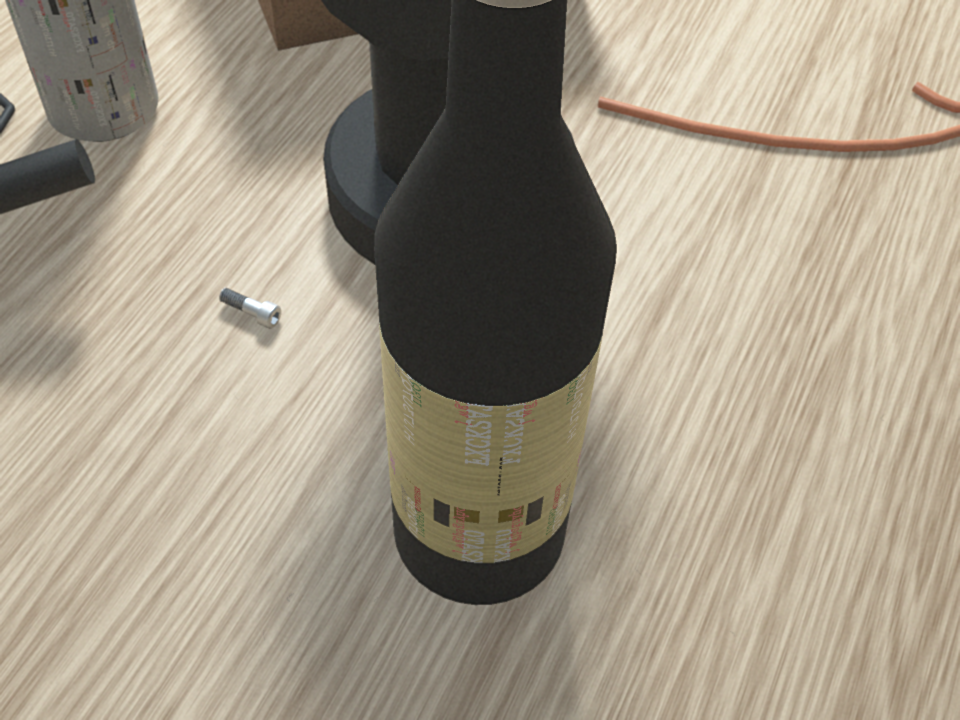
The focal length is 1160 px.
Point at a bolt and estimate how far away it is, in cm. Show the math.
Location: (252, 307)
Edge pixels: (222, 291), (279, 319)
Apparent size = √((279 - 222)² + (319 - 291)²) = 64 px
True size ≈ 3.2 cm
Depth = focal length × true size / apparent size = 1160 × 3.2 / 64 = 58.0 cm
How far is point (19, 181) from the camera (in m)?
0.536
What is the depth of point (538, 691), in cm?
46.7
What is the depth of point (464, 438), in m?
0.385
